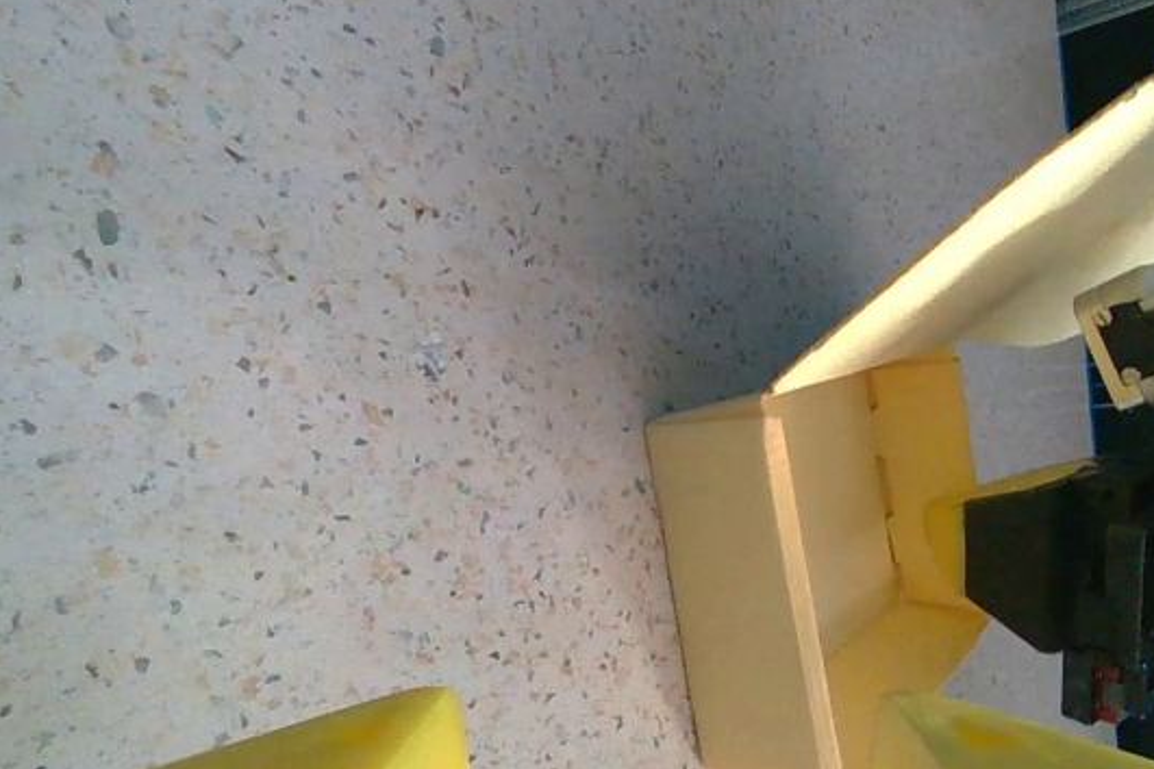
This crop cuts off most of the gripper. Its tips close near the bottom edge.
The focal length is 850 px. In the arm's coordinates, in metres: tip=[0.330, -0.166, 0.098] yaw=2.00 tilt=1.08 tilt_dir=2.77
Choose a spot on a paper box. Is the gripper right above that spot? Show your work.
Paper box: at (798, 574)
Spot straight below the gripper: (263, 675)
Error right in the picture ≈ 0.111 m
Error up in the picture ≈ 0.019 m
Picture right, in the arm's axes = (cos(yaw), sin(yaw)) = (cos(2.00), sin(2.00)) = (-0.416, 0.909)
Picture up, in the arm's axes = (-sin(yaw), cos(yaw)) = (-0.909, -0.416)
Move = error right × picture right + error up × picture up = 0.111 × (-0.416, 0.909) + 0.019 × (-0.909, -0.416) = (-0.063, 0.093) m
New position = tip + move = (0.330, -0.166) + (-0.063, 0.093) = (0.267, -0.073) m
Length of the move = √((-0.063)² + 0.093²) = 0.112 m
Lined up (within 0.02 m)? 0.112 ≥ 0.02, so no
